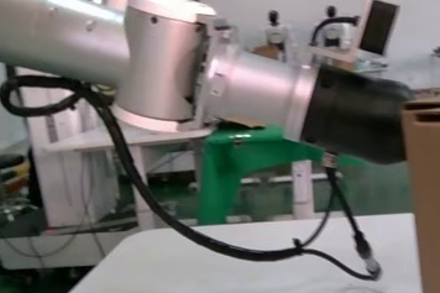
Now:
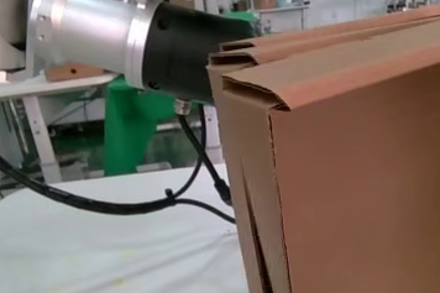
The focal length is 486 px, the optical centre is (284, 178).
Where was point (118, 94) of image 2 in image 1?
[215, 147]
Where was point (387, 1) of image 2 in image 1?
out of view
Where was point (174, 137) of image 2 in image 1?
[251, 192]
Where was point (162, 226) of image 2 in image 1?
[281, 275]
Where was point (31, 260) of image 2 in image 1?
out of view
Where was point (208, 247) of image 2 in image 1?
out of view
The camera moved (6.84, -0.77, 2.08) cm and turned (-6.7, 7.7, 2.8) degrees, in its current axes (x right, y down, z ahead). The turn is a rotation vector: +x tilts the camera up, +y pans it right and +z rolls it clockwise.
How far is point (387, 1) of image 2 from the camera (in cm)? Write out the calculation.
Same point in image 1: out of view, so can't triangulate
Depth: about 562.8 cm
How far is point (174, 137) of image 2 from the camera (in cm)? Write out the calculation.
Same point in image 1: (251, 192)
Lens distortion: small
With the camera's turn undone = (251, 192) rotated by (6.7, -7.7, -2.8) degrees = (183, 138)
Parallax in x = 183 - 174 = 9 px, too small to triangulate
Depth: about 357.0 cm
